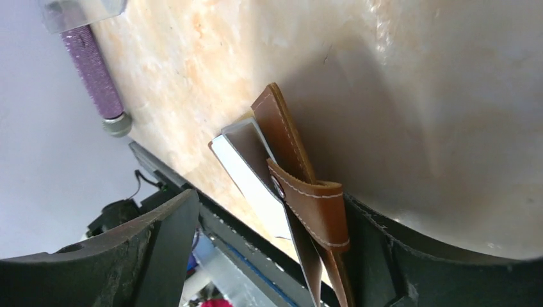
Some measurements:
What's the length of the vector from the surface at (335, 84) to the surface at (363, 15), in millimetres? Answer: I get 29 mm.
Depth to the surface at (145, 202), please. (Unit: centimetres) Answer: Maybe 52 cm.
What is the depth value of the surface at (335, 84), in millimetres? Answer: Close to 113 mm.
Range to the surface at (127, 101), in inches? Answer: Looks like 18 in.
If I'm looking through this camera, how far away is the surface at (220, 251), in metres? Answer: 0.51 m, roughly.
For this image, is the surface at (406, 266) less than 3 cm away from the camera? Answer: no
